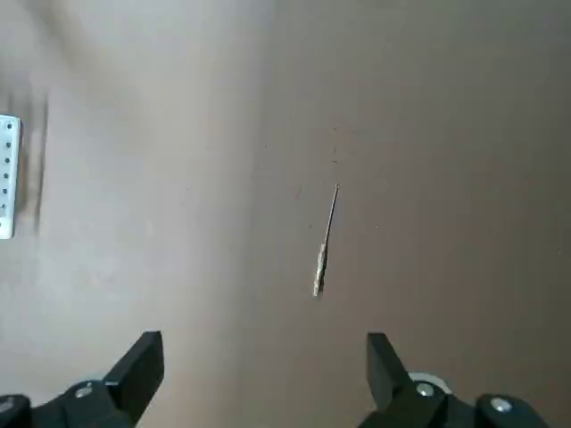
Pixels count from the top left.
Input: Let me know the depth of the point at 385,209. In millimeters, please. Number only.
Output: 592
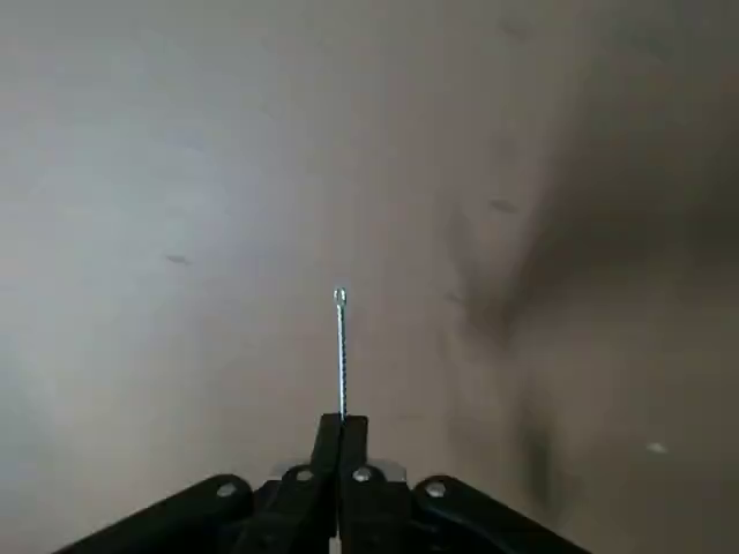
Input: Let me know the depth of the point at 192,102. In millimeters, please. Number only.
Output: 167
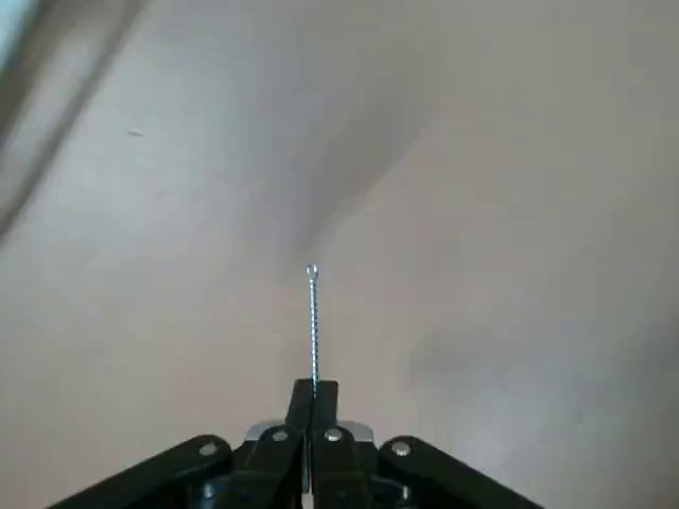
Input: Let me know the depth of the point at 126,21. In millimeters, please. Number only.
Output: 193
